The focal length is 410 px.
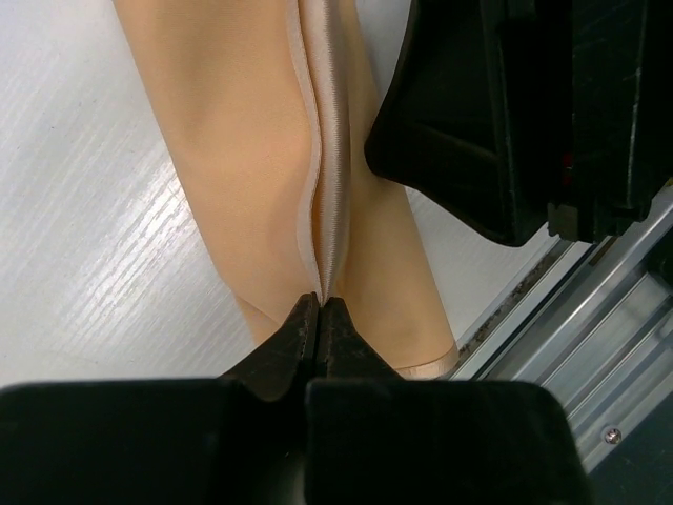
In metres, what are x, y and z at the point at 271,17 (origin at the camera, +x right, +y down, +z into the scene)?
(-0.024, -0.086, 0.145)

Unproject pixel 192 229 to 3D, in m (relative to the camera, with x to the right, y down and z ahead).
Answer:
(-0.065, -0.013, 0.183)

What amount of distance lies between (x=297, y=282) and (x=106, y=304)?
9.9 cm

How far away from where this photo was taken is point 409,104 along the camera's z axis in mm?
133

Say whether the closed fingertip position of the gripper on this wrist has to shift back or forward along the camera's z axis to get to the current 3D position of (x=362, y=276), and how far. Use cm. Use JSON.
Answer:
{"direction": "forward", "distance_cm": 2.6}

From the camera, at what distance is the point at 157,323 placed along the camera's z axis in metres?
0.193

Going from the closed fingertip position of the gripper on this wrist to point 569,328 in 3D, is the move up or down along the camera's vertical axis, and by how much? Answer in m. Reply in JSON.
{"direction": "down", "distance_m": 0.022}

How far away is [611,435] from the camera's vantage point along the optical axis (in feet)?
0.798

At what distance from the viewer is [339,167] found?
14.1cm

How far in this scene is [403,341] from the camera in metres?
0.191

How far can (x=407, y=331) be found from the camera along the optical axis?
191 mm

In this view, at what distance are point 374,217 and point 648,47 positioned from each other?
116mm

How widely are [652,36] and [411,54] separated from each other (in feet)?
0.215

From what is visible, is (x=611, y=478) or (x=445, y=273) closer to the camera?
(x=445, y=273)

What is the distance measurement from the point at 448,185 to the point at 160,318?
143mm

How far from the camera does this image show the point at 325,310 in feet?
0.412

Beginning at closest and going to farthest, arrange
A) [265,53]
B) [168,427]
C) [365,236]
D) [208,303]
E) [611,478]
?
[168,427], [265,53], [365,236], [208,303], [611,478]

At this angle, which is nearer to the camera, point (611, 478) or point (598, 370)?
point (598, 370)

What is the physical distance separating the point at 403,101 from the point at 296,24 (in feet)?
0.152

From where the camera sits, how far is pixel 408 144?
0.465 feet

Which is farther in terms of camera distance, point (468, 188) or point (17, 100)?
point (17, 100)

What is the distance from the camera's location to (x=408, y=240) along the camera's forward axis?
184 mm

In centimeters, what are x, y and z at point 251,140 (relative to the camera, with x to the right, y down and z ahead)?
(-3.2, -4.3, 15.1)

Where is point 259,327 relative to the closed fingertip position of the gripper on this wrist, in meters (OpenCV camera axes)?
(-0.029, 0.014, 0.028)

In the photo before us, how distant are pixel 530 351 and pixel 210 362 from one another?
6.70 inches

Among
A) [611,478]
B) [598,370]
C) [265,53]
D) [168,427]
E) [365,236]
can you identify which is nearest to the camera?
[168,427]

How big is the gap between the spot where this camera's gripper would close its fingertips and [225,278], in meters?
0.048
